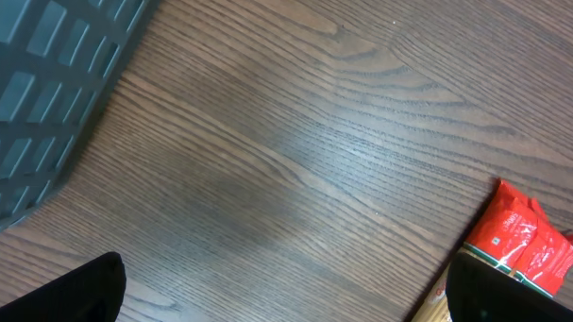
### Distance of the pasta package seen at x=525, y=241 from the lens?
25.1 cm.

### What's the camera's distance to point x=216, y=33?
26.3 cm.

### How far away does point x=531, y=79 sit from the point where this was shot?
28.1 cm.

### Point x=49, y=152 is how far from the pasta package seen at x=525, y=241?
36.3 cm.

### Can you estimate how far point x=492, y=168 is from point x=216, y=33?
27.7 cm.

